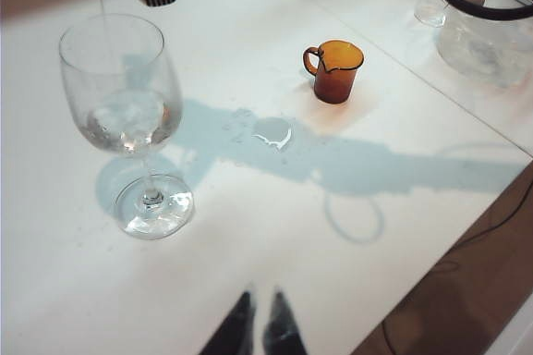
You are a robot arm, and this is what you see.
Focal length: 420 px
Q1. how far is the small puddle seen at (272, 131) in front of gripper along the direction its pointing
a) 0.261 m
b) 0.383 m
c) 0.562 m
A1. b) 0.383 m

